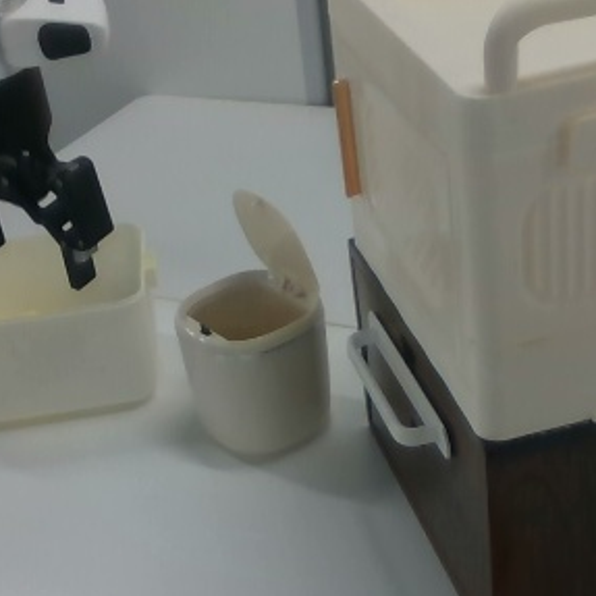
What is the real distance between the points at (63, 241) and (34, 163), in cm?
5.9
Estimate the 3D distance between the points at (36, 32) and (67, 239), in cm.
14.7
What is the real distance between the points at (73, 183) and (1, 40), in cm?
10.4
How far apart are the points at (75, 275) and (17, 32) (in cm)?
18.4
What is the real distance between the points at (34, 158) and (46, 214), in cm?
4.1
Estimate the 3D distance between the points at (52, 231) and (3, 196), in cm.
4.6
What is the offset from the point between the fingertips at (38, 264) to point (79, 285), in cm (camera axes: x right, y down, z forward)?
3.6, 1.8, -3.0
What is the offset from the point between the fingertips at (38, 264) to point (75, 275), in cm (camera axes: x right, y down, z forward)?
3.4, 1.1, -3.8
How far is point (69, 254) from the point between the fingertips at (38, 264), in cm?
5.9
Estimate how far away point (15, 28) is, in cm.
77.5
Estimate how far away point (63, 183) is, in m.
0.83
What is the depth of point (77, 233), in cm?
85.8
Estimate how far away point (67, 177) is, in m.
0.83
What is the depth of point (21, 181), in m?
0.86
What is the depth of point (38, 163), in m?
0.85
